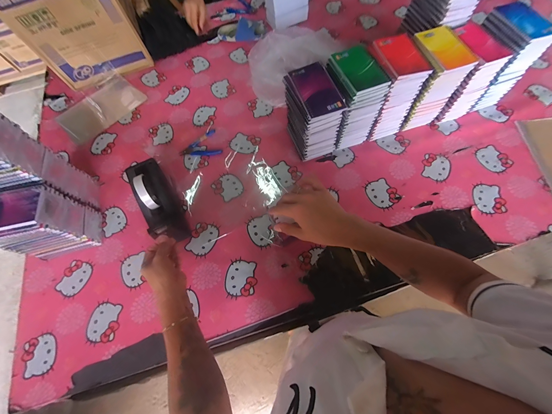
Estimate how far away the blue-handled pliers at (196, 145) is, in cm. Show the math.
Edge pixels: (180, 154), (215, 129)
Physical size across the line of sight ≈ 12.5 cm
Size in the image = √((215 − 180)² + (154 − 129)²) = 43 px
Focal length ≈ 240 px
Distance = focal length × physical size ÷ size in the image = 240 × 12.5 ÷ 43 = 69.8 cm
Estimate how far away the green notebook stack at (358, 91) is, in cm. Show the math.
Edge pixels: (353, 46), (365, 140)
Physical size across the line of sight ≈ 24.2 cm
Size in the image = √((365 − 353)² + (140 − 46)²) = 95 px
Distance = focal length × physical size ÷ size in the image = 240 × 24.2 ÷ 95 = 61.1 cm
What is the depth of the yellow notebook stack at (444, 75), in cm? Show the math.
Edge pixels: (440, 26), (427, 124)
Physical size across the line of sight ≈ 25.7 cm
Size in the image = √((440 − 427)² + (124 − 26)²) = 99 px
Distance = focal length × physical size ÷ size in the image = 240 × 25.7 ÷ 99 = 62.3 cm
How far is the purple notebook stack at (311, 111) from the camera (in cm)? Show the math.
Edge pixels: (315, 62), (315, 158)
Physical size across the line of sight ≈ 24.3 cm
Size in the image = 158 − 62 = 96 px
Distance = focal length × physical size ÷ size in the image = 240 × 24.3 ÷ 96 = 60.8 cm
